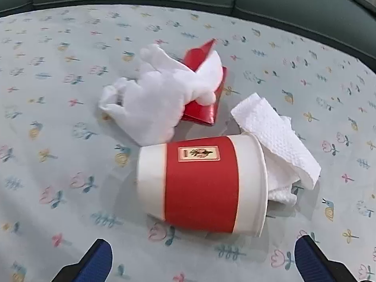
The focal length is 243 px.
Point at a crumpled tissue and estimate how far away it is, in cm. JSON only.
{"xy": [154, 103], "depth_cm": 18.3}
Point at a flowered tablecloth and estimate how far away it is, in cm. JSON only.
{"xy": [4, 190], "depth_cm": 16.2}
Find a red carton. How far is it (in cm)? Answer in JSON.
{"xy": [205, 113], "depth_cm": 22.2}
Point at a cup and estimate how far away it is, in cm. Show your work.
Position in the image: (205, 184)
Edges: (137, 184), (268, 184)
Size in the image = 268 - 137 = 131 px
Physical size ~ 8.6 cm
Distance from the camera = focal length * physical size / size in the image = 243 * 8.6 / 131 = 16.0 cm
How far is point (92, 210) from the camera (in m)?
0.172
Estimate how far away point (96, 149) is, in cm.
19.6
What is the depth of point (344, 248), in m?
0.190
